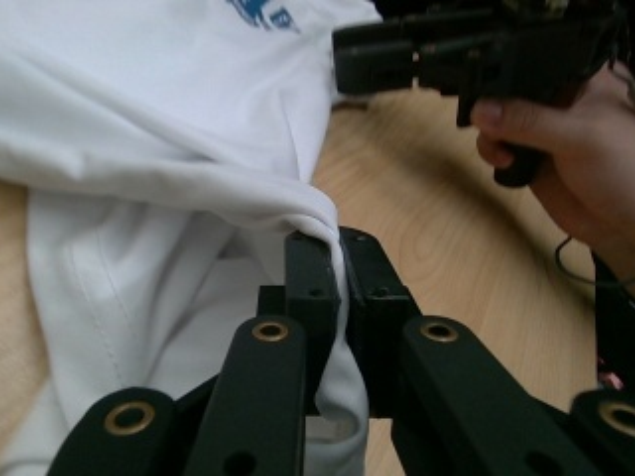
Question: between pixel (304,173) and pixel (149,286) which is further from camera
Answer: pixel (304,173)

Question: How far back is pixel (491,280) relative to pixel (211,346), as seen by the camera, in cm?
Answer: 13.0

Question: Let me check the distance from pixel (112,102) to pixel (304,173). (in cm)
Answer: 9.1

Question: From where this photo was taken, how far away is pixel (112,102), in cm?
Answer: 14.5

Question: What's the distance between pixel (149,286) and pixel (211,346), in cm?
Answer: 2.6

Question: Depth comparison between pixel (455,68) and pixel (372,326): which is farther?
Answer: pixel (455,68)

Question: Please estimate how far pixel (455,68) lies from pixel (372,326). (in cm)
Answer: 17.7

